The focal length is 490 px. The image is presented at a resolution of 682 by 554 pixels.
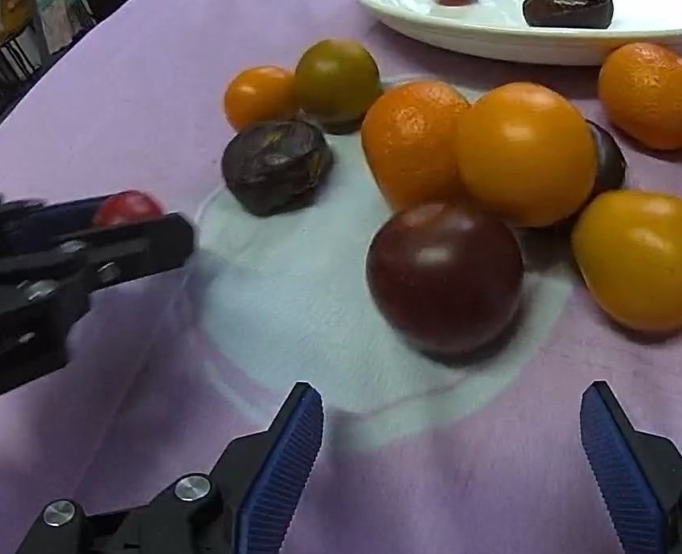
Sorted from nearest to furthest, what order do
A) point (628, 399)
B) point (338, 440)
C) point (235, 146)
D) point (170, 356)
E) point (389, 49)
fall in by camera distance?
point (628, 399) < point (338, 440) < point (170, 356) < point (235, 146) < point (389, 49)

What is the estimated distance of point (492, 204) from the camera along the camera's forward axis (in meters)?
0.121

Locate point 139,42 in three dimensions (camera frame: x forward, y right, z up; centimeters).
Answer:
(38.5, -19.3, 20.4)

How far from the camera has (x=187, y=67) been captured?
312 mm

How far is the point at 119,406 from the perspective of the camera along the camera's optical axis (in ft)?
0.551

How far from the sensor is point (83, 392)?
0.587ft

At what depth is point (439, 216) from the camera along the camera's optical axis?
11.9 centimetres

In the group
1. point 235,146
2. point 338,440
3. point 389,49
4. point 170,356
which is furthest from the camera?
point 389,49

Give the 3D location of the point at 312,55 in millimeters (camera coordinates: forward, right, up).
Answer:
(199, -16, 95)

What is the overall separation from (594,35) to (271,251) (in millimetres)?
144

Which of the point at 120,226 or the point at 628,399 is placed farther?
the point at 120,226

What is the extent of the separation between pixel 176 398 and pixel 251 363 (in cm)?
3.1

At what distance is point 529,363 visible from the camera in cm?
12.5

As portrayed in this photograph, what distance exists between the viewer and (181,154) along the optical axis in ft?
0.808

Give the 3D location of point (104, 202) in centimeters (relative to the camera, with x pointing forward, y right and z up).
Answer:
(16.5, -8.8, 2.6)

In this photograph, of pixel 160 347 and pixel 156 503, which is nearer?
pixel 156 503

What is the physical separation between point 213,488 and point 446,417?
0.224 feet

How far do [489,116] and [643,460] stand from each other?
0.296 feet

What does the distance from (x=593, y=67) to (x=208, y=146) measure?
19.0 centimetres

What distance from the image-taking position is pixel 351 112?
20.0 cm

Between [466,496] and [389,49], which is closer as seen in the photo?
[466,496]

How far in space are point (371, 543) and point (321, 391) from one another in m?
0.047

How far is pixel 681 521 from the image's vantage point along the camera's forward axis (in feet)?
0.192
